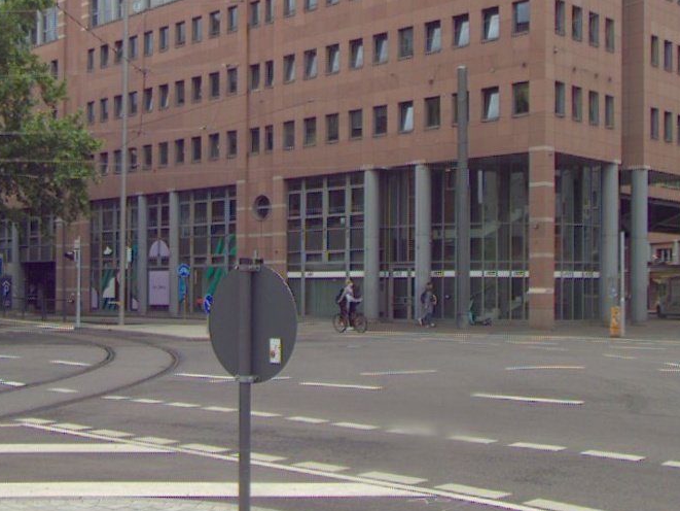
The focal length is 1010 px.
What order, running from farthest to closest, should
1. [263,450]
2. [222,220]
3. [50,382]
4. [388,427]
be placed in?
1. [222,220]
2. [50,382]
3. [388,427]
4. [263,450]

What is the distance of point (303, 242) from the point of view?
164ft

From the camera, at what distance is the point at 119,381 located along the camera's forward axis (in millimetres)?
14433

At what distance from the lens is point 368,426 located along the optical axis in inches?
401

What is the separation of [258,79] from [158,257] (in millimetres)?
11647

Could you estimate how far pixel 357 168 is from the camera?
4838cm

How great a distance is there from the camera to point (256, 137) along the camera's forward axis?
171 ft

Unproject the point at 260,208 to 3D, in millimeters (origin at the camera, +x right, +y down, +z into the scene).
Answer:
(-4089, -2264, 51638)

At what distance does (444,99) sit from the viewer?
44.6 m

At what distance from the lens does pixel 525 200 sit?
42119 mm

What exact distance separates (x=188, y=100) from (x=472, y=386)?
43.2 m

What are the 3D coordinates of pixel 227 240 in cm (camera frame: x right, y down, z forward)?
(-598, -78, 5339)

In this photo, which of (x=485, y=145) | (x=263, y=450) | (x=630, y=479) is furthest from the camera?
(x=485, y=145)

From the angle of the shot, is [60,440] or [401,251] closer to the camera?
[60,440]

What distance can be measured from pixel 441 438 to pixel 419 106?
1456 inches

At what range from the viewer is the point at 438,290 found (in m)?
50.6

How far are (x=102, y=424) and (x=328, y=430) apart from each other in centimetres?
225

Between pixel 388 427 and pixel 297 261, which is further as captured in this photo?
pixel 297 261

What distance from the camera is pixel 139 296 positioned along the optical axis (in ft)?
189

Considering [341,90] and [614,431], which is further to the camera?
[341,90]

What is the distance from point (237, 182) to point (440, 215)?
462 inches

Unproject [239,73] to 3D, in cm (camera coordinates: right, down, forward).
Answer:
(-529, -906, 5256)

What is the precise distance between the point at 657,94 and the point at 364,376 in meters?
38.2
